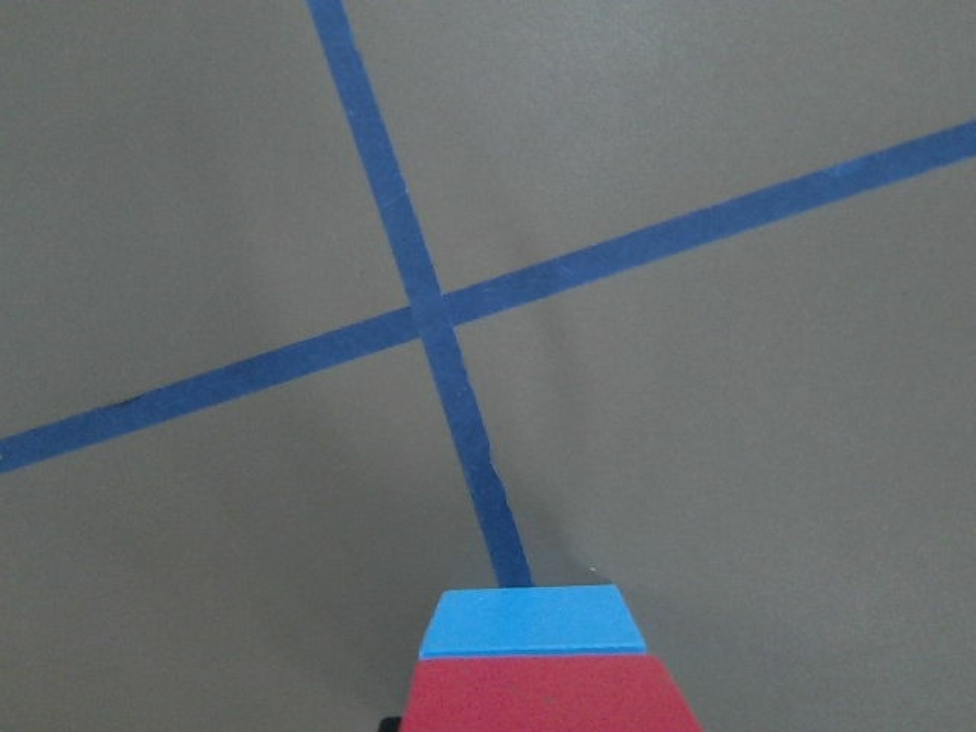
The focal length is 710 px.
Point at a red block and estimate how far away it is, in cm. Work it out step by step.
Position in the image: (504, 693)
Edges: (410, 693), (680, 693)
Apparent span = 680 - 410 = 270 px
True span ≈ 5.2 cm
Distance = focal length × true span / apparent span = 710 × 5.2 / 270 = 13.7 cm
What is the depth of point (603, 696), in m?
0.13
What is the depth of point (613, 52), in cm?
20.9
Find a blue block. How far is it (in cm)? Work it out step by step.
Position in the image: (510, 621)
Edges: (430, 624), (632, 619)
Apparent span = √((632 - 430)² + (624 - 619)²) = 202 px
True span ≈ 5.0 cm
Distance = focal length × true span / apparent span = 710 × 5.0 / 202 = 17.6 cm
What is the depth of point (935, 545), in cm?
20.0
